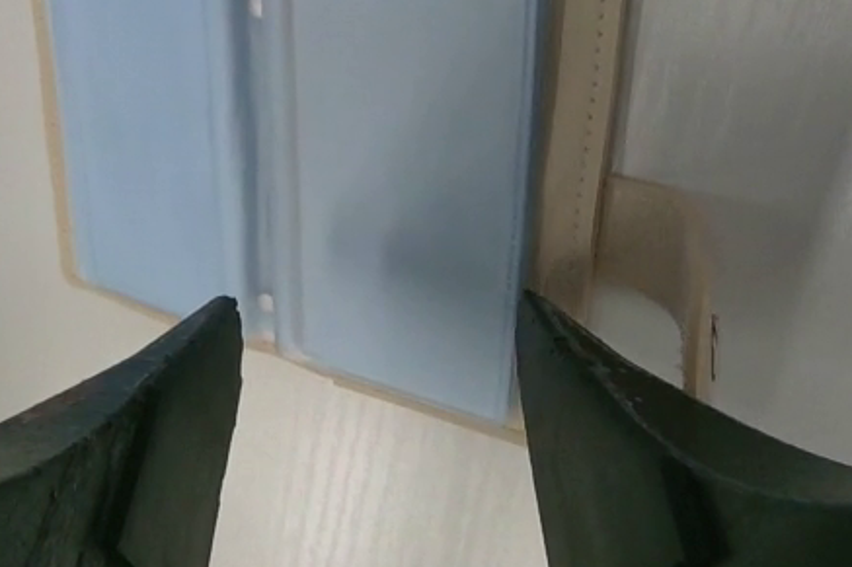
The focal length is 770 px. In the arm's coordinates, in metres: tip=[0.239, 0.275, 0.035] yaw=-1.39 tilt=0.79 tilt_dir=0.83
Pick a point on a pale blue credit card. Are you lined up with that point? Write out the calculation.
Pale blue credit card: at (408, 166)
Where the gripper would land, going straight down: (433, 279)
Gap right in the picture ≈ -0.006 m
Gap up in the picture ≈ 0.024 m
Picture right, in the arm's axes = (cos(yaw), sin(yaw)) = (cos(-1.39), sin(-1.39)) = (0.180, -0.984)
Picture up, in the arm's axes = (-sin(yaw), cos(yaw)) = (0.984, 0.180)
Move = gap right * picture right + gap up * picture up = -0.006 * (0.180, -0.984) + 0.024 * (0.984, 0.180) = (0.023, 0.010) m
Target = tip + move = (0.239, 0.275) + (0.023, 0.010) = (0.262, 0.285) m
Distance to move = sqrt(0.023^2 + 0.010^2) = 0.025 m
Lined up (within 0.02 m)? 0.025 >= 0.02, so no
